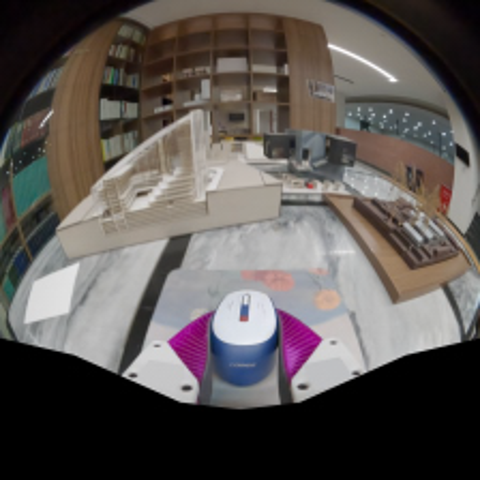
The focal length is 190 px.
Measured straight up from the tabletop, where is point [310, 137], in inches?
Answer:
7.5 in
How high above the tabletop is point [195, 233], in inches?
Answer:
0.0 in
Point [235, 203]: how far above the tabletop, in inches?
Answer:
2.1 in
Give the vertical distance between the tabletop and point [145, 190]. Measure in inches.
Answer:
3.5 in
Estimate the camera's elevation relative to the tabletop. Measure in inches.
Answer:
8.0 in
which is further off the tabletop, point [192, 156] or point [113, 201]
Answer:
Point [192, 156]
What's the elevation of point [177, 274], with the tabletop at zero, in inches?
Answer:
0.0 in
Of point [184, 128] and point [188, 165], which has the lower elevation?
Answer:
Point [188, 165]
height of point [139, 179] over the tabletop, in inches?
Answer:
4.5 in
